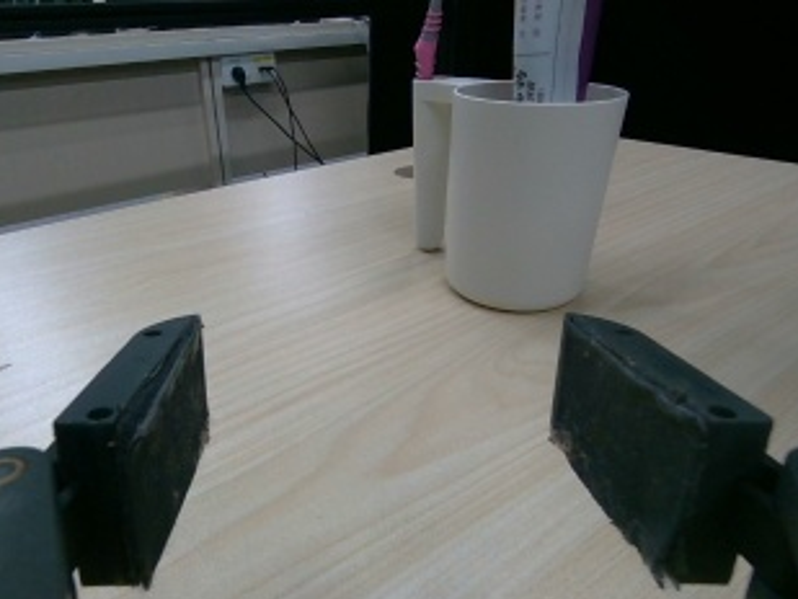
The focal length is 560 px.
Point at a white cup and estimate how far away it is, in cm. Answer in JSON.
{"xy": [530, 182], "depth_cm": 23.9}
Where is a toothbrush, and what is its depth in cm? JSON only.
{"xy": [432, 40], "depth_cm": 29.3}
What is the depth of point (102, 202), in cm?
161.9
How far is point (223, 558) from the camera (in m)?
0.156
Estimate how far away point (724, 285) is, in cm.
29.1
